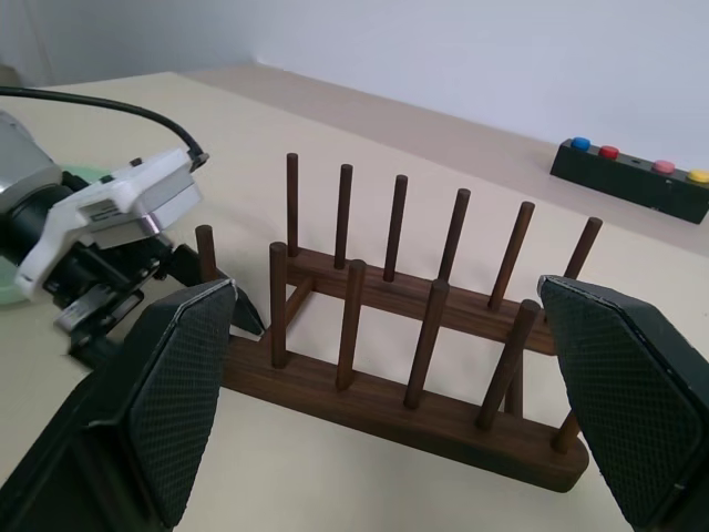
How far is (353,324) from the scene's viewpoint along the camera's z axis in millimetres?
219

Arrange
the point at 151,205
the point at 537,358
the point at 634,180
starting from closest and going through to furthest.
the point at 151,205, the point at 537,358, the point at 634,180

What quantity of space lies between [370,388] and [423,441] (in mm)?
38

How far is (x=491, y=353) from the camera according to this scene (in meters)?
0.283

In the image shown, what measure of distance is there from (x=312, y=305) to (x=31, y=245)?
0.550ft

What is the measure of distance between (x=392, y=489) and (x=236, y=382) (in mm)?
98

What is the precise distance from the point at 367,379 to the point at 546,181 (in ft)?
1.349

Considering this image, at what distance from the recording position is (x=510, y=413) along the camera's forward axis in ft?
0.779

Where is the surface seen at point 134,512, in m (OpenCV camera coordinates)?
(-0.031, 0.036, 0.063)

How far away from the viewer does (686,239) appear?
435 mm

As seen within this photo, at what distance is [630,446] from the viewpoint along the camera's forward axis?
0.229 ft

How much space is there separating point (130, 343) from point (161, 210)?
0.148 m

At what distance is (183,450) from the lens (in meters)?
0.073

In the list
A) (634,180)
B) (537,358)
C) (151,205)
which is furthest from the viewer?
(634,180)

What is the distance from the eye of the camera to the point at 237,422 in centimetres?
22.8

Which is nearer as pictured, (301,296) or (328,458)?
(328,458)

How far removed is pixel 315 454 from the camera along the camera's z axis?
0.709 ft

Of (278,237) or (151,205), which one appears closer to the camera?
(151,205)

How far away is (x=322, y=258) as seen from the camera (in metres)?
0.334

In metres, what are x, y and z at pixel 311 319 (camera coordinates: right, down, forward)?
(-0.024, 0.035, 0.297)

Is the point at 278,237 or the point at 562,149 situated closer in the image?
the point at 278,237

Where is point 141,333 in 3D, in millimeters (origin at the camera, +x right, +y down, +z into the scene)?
(-34, 11, 71)

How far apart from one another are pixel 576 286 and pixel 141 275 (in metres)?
0.218
